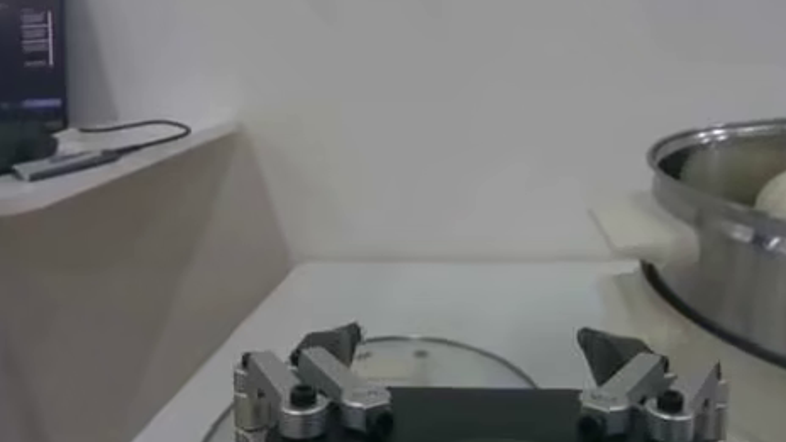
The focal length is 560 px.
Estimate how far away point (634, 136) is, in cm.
68.7
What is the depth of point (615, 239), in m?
0.31
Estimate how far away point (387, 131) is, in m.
0.73
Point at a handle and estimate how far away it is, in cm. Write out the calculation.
Position in the image: (644, 232)
Opposite edges: (598, 228), (691, 228)
Size in the image = 691 - 598 = 93 px
Real size ~ 5.1 cm
Distance = focal length * real size / size in the image = 560 * 5.1 / 93 = 30.7 cm
